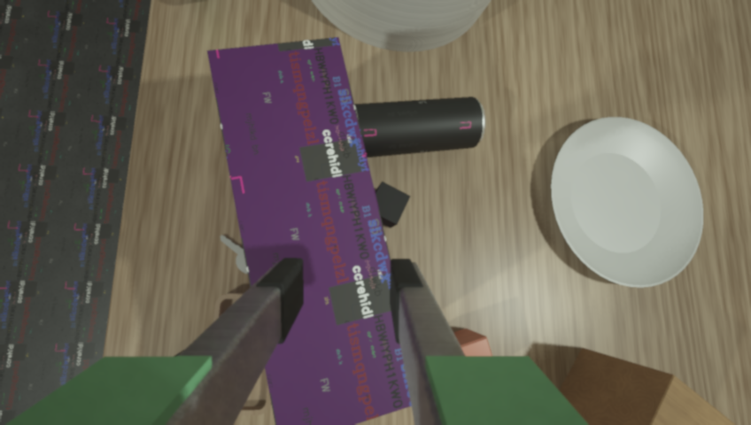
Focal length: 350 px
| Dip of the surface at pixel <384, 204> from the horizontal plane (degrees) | 0° |
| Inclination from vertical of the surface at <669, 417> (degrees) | 90° |
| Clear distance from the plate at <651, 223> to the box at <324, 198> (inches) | 8.4 inches |
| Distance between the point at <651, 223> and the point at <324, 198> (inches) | 16.3 inches |
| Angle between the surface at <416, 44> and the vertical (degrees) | 3° |
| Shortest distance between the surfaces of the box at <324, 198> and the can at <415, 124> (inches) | 0.5 inches |
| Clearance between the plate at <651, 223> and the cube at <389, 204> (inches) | 6.3 inches |
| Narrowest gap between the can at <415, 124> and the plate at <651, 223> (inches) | 3.6 inches |
